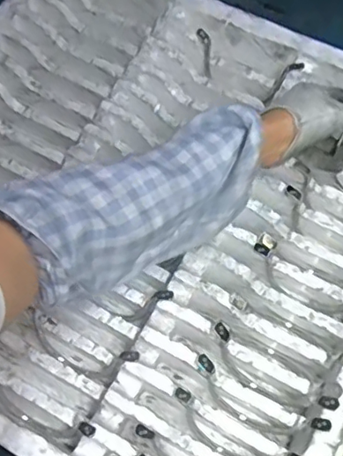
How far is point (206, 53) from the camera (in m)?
0.667
